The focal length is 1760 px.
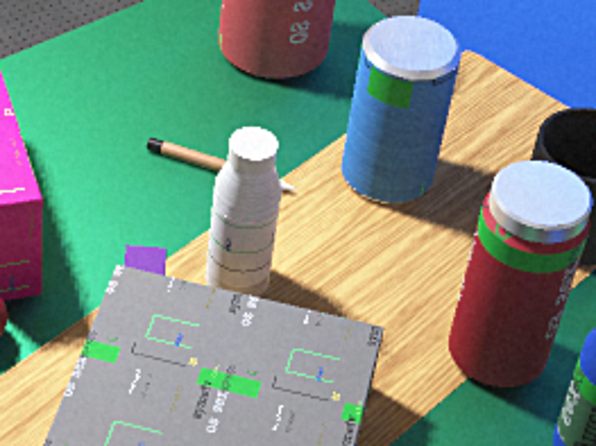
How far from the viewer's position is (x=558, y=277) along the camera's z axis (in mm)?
1073

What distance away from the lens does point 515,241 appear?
1.055 m

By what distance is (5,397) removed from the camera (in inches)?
43.04

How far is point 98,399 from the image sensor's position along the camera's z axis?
3.372 ft

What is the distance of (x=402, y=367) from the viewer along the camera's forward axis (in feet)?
3.767

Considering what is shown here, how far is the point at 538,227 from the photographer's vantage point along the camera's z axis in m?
1.043

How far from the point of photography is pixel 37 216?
1105mm
